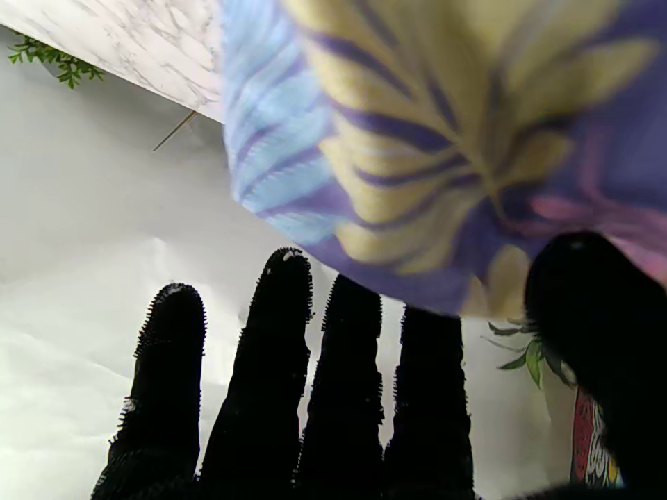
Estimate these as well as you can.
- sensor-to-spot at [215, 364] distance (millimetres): 692
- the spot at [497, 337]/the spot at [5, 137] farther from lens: spot at [497, 337]
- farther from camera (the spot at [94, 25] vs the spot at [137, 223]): spot at [137, 223]
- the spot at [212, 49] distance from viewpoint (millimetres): 312
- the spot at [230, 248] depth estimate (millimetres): 647
